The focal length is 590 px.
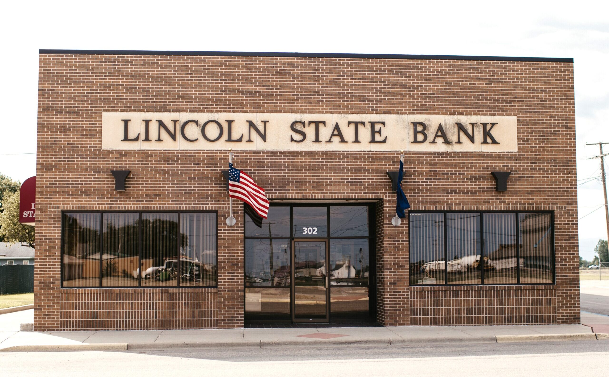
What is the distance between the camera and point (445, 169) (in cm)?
1540

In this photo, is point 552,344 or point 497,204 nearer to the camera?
point 552,344

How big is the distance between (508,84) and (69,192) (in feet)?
38.7

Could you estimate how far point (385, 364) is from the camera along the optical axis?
10.4 m

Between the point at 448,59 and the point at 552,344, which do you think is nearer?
the point at 552,344

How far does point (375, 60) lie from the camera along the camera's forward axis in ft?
50.9

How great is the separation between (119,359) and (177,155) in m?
5.54

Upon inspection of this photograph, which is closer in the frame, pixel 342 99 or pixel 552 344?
pixel 552 344

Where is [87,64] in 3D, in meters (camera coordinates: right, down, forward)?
(-5.52, -3.17, 14.98)

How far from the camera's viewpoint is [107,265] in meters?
14.7

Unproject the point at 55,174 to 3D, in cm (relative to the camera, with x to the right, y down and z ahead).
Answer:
(-622, -36, 1465)

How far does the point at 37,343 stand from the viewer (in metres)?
12.6

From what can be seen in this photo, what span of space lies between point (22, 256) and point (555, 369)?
65700mm

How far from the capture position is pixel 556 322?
15383mm

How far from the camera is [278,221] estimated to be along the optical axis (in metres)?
16.0

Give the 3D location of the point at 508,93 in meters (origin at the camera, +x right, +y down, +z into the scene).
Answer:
(5.50, -2.57, 15.80)

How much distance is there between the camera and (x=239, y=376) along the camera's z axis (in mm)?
9305

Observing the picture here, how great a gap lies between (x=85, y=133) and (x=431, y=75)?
909 centimetres

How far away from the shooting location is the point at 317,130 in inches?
597

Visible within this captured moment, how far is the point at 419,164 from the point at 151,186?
6.90 metres

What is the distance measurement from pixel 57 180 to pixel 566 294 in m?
13.4
